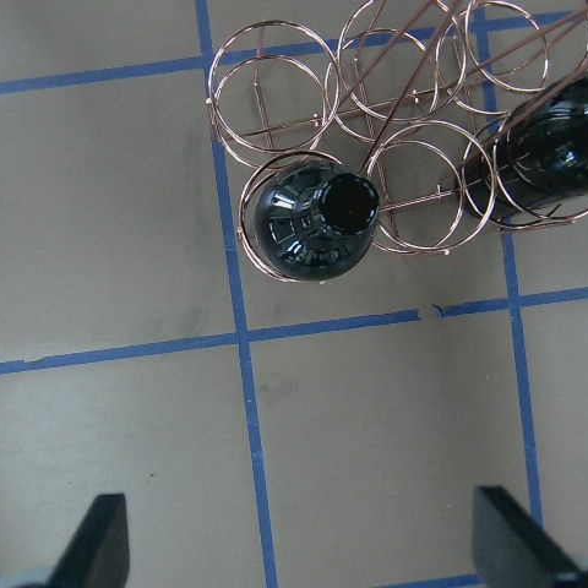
Prompt: Tell me the sideways distance I'd have to cover to line up with the bottle at (315, 214).
Response: Right: 1.4 centimetres.

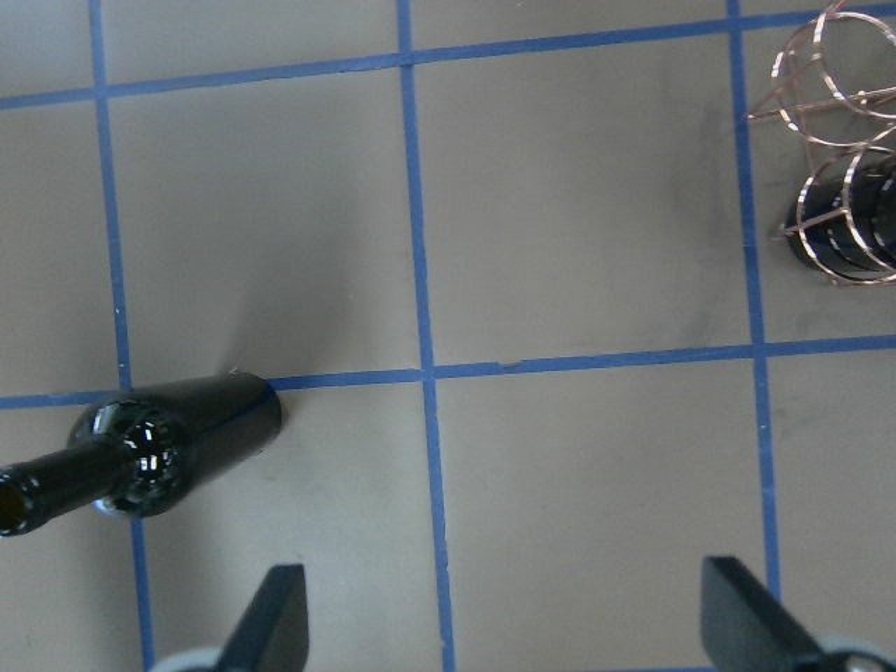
Prompt: Tell me the sideways distance I'd have to cover to line up with the bottle at (144, 444).
Response: Left: 17.1 centimetres.

